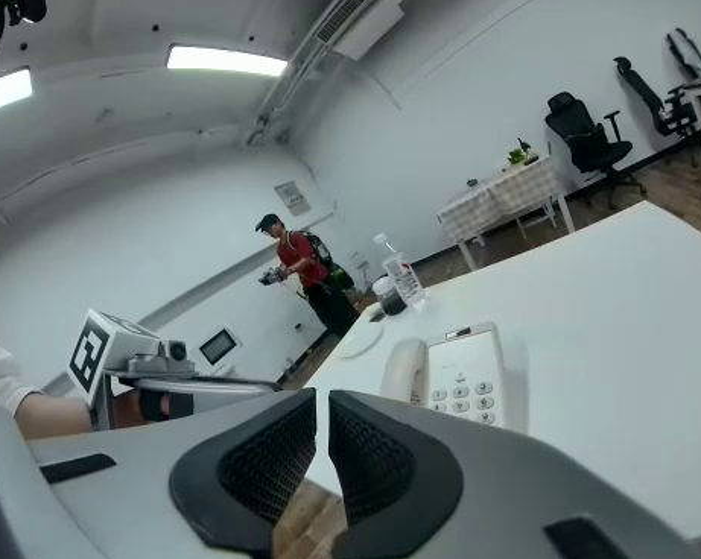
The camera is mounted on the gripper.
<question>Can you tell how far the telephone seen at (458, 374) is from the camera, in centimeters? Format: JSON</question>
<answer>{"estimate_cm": 27.2}</answer>
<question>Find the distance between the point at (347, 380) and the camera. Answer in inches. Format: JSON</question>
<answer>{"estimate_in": 19.8}</answer>
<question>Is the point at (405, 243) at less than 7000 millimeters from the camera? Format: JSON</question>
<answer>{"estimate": true}</answer>
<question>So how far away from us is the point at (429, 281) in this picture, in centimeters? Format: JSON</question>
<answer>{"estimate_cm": 272.9}</answer>
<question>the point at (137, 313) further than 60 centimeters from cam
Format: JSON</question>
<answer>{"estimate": true}</answer>
